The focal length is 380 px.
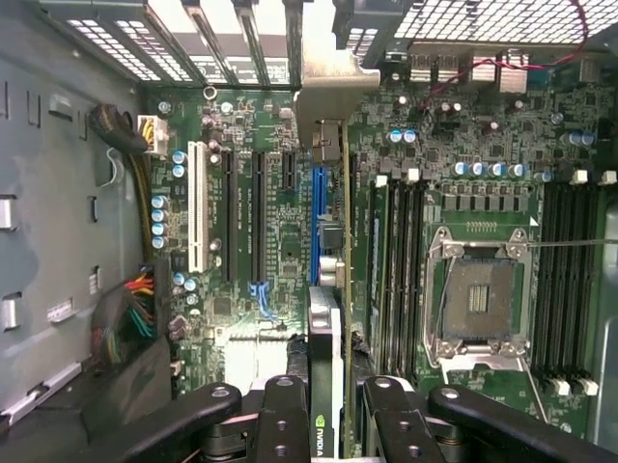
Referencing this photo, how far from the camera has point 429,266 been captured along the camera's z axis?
0.881 feet

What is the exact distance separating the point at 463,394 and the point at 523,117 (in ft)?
0.764

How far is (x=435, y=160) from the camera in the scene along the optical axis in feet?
0.860

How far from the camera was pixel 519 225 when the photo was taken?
10.58 inches

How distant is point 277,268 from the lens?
0.267m

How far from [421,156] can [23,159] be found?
22.4 cm

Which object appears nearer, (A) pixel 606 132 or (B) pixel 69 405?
(B) pixel 69 405

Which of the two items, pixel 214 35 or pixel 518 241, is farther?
pixel 518 241

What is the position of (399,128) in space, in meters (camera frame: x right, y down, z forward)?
(0.063, -0.074, 0.261)

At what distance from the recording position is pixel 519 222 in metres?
0.269

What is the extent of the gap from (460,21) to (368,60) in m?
0.052

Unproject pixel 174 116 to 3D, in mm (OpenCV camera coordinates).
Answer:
(-91, -81, 256)

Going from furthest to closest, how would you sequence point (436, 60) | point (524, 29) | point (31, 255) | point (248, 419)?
point (436, 60) > point (524, 29) > point (31, 255) > point (248, 419)

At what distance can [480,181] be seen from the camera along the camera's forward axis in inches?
10.44

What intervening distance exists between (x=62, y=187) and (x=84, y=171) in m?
0.022

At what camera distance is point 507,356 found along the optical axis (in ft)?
0.892

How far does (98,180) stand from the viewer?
20.8cm
